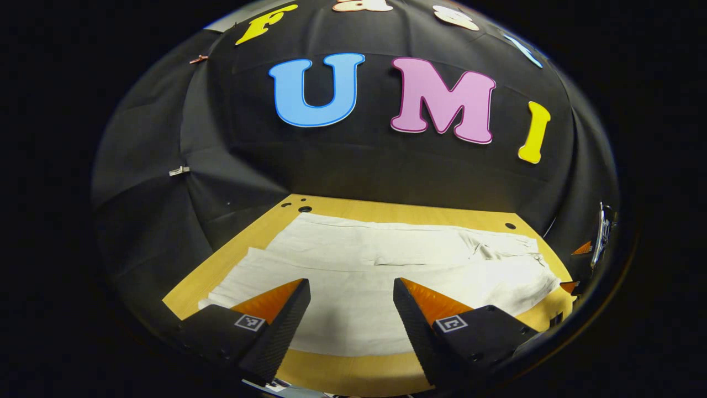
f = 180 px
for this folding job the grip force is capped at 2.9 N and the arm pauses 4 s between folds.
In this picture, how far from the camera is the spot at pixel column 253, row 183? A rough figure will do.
Roughly 72 cm
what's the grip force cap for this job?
the grip force is capped at 2.9 N.
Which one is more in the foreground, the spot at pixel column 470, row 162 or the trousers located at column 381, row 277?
The trousers located at column 381, row 277
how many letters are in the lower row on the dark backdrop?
three letters
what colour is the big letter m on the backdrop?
the letter m is pinkish purple.
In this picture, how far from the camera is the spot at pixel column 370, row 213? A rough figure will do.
Roughly 64 cm
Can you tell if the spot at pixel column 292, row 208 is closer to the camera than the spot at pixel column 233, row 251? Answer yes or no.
No
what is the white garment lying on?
a light wooden tabletop
